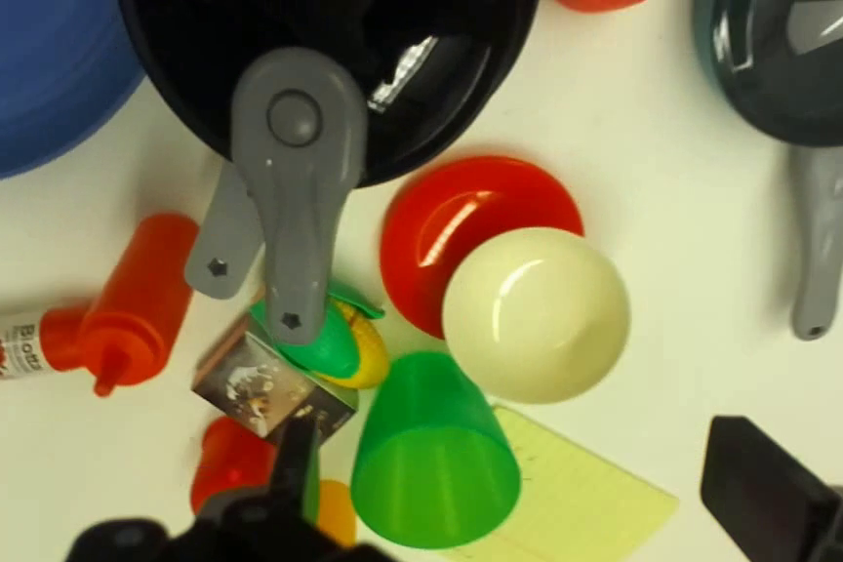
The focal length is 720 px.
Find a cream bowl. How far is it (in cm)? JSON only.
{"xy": [538, 314], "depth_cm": 33.5}
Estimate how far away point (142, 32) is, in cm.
20.8
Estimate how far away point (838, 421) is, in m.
0.407
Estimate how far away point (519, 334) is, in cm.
34.0
